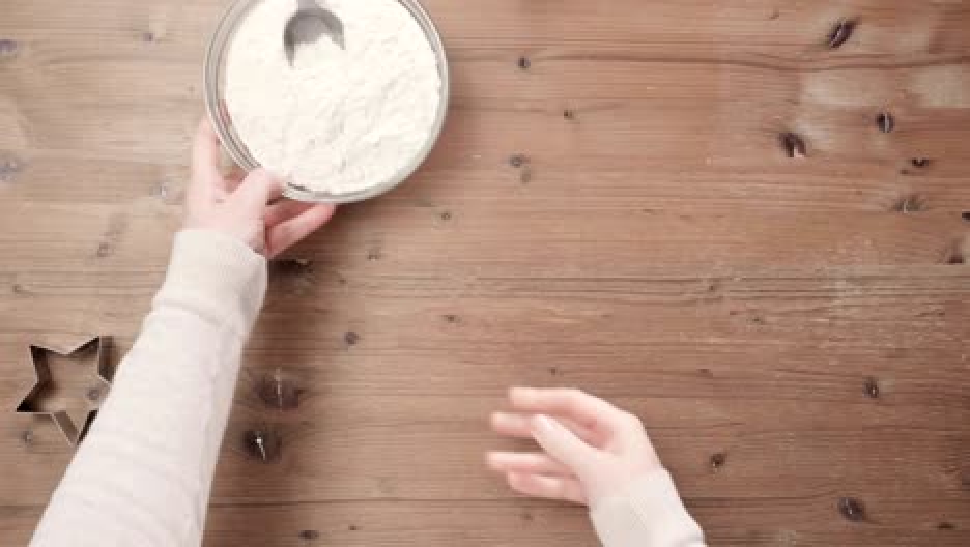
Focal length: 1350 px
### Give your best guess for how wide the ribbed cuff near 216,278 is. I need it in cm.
The real-world width of the ribbed cuff near 216,278 is close to 8.2 centimeters.

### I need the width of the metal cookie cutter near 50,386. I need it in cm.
The true width of the metal cookie cutter near 50,386 is 8.0 centimeters.

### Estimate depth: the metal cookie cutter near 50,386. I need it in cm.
Along the camera's viewing axis, the metal cookie cutter near 50,386 is 116.5 centimeters out.

